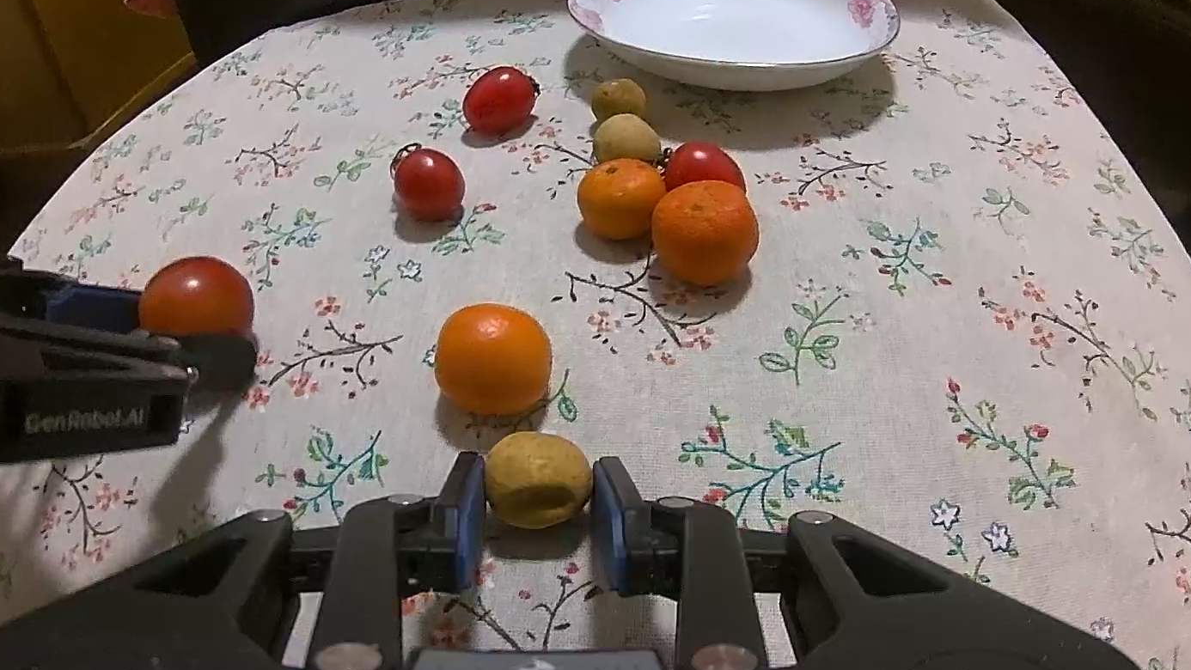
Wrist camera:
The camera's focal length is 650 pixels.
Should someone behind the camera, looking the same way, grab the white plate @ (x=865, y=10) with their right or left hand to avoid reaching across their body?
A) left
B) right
B
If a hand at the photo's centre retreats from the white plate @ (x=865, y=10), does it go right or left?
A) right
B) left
B
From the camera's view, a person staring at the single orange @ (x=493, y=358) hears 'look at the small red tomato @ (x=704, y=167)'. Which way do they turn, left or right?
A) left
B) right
B
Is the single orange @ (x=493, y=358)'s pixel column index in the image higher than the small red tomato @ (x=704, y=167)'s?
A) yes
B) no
B
